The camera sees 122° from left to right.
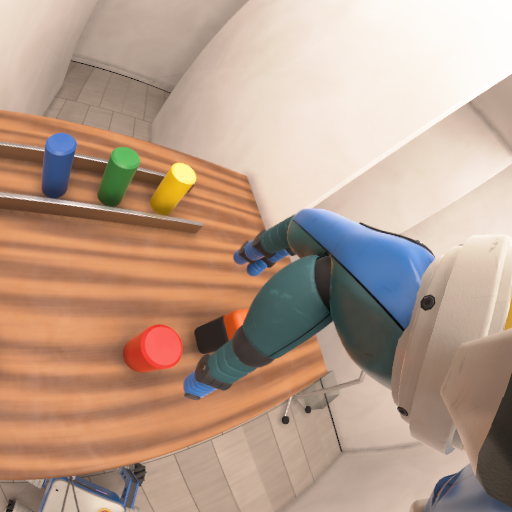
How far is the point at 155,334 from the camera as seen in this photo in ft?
0.851

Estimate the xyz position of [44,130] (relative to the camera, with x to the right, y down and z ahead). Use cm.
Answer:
(-46.9, -27.8, 33.1)

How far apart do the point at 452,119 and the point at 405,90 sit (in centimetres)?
96.4

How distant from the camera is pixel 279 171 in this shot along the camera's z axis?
710mm

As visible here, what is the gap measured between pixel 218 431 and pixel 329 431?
5.842 ft

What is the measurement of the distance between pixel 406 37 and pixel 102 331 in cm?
101.5

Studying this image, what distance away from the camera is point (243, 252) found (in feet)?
0.630

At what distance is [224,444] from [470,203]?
2.066 metres

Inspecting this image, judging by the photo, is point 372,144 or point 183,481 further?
point 183,481

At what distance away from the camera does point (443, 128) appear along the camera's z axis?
94.5cm

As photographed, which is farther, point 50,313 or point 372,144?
point 372,144

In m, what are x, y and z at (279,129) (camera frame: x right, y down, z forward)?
(0.078, -0.421, 0.720)

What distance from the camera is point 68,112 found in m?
1.177

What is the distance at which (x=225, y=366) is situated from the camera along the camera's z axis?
0.343ft

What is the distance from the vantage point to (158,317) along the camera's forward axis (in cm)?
38.1

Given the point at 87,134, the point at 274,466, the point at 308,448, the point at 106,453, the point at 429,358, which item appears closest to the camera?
the point at 429,358

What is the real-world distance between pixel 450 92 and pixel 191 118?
4.141ft

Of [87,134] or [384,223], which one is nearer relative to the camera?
[87,134]

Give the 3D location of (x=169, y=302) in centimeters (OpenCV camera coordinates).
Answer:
(-15.6, 8.4, 40.9)

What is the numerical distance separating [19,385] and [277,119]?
93.3cm

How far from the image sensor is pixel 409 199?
1.124m

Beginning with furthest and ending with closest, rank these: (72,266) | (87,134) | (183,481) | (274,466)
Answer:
(274,466)
(183,481)
(87,134)
(72,266)

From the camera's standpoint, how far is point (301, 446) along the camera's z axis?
1.301m
